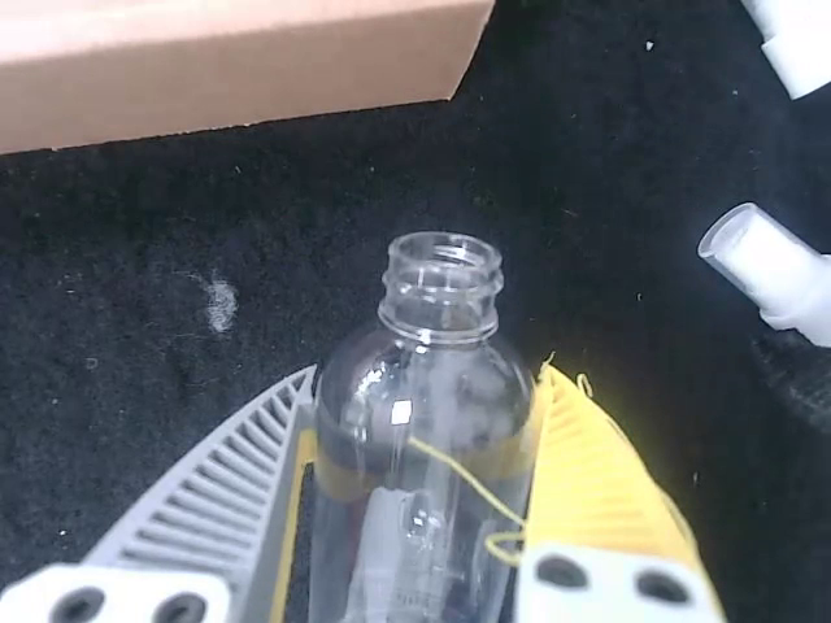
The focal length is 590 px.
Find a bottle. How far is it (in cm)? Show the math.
Pixel: (429, 375)
Endpoints: (317, 425), (533, 432)
Span in the image = sqrt((533 - 317)**2 + (432 - 425)**2) = 216 px
Physical span ~ 4.0 cm
Distance from the camera = focal length * physical span / span in the image = 590 * 4.0 / 216 = 10.9 cm
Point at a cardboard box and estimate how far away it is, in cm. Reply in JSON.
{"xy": [94, 70], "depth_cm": 10.9}
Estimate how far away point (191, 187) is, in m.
0.16
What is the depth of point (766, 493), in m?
0.16
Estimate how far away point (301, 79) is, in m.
0.13
